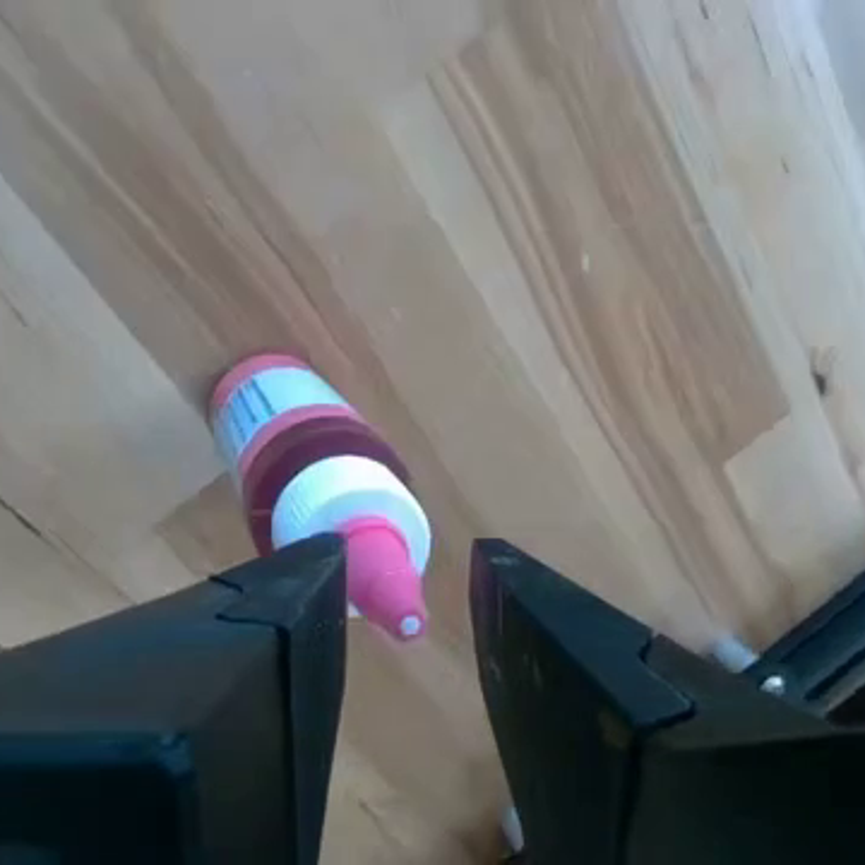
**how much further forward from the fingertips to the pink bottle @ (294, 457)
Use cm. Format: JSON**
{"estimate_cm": 4.1}

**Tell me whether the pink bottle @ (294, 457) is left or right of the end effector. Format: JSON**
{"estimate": "left"}

